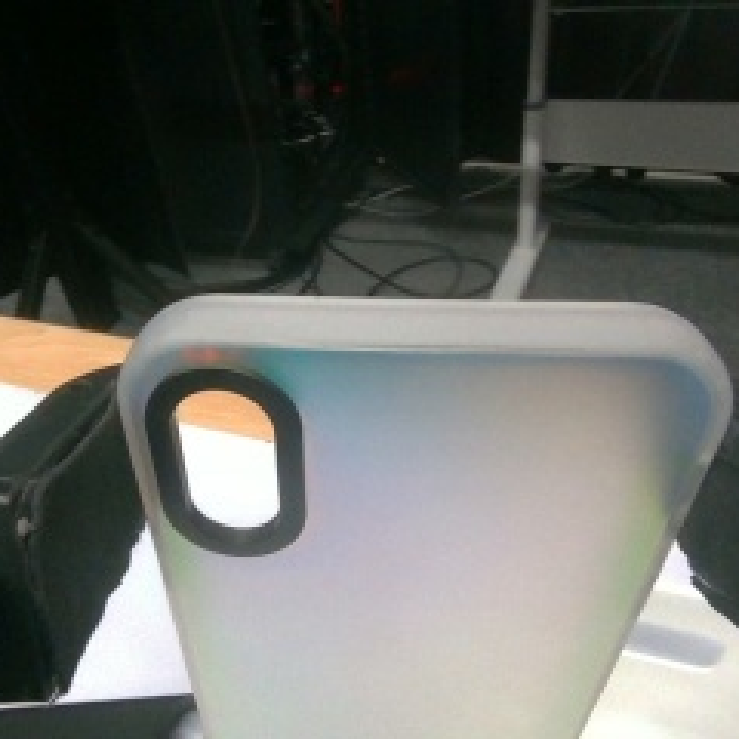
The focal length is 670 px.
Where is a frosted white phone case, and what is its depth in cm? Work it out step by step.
Position in the image: (435, 521)
Edge pixels: (149, 517), (682, 517)
Apparent span = 682 - 149 = 533 px
True span ≈ 6.4 cm
Depth = focal length × true span / apparent span = 670 × 6.4 / 533 = 8.0 cm
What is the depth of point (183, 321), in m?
0.070
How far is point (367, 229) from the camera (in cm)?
192.5
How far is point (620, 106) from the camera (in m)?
1.423
